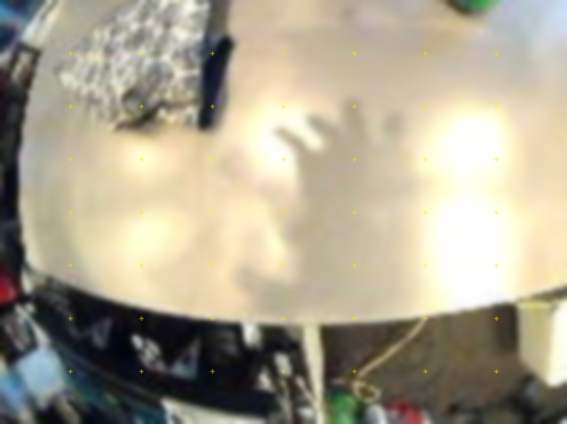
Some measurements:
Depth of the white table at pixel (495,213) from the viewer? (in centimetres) about 17 cm
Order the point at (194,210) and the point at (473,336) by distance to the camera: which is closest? the point at (194,210)
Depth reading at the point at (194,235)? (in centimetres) about 26 cm
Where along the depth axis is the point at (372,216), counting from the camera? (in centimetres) about 21 cm
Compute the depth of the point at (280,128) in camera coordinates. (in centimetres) about 22 cm
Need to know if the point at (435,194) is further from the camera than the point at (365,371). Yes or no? no
